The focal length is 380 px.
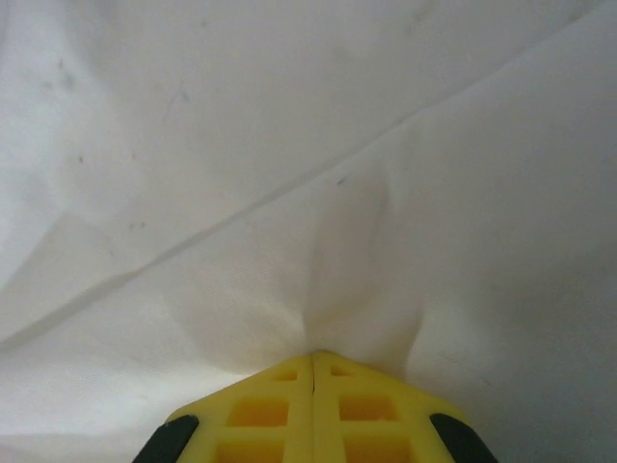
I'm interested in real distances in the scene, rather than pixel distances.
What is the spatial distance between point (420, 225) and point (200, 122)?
0.064 meters

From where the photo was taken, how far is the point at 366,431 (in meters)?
0.060

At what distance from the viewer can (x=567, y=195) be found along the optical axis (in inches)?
2.62

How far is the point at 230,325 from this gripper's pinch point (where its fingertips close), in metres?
0.028

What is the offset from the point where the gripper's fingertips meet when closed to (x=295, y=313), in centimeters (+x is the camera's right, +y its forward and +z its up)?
(-0.5, 0.2, 1.5)

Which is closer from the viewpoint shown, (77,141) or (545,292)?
(545,292)

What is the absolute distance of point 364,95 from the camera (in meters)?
0.081

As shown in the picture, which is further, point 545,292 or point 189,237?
point 189,237

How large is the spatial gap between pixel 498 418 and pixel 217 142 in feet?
0.302

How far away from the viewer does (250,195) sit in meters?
0.097

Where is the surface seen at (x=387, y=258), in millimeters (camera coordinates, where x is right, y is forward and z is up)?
(17, 83, -6)

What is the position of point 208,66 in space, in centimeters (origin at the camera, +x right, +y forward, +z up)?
(-2.7, 9.8, 4.4)

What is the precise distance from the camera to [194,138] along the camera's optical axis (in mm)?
103

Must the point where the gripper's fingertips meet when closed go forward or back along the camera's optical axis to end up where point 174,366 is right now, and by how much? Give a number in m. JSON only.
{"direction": "forward", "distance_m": 0.024}

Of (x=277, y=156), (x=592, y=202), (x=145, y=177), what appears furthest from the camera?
(x=145, y=177)

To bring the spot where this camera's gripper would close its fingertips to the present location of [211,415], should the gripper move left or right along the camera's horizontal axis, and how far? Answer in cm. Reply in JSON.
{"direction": "left", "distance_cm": 1.8}

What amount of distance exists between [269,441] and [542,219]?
61mm

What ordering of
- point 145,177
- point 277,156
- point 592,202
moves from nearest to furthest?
point 592,202 < point 277,156 < point 145,177

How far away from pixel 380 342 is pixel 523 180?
45 mm

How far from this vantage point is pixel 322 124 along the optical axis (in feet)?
0.282

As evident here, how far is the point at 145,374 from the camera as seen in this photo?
123 mm

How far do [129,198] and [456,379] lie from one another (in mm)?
104

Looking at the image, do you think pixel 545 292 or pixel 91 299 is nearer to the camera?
pixel 545 292

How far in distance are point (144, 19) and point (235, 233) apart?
67 mm

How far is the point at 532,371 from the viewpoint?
73 millimetres

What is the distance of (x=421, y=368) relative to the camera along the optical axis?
8.3 centimetres

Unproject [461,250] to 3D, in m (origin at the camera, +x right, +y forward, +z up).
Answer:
(0.031, 0.076, -0.004)
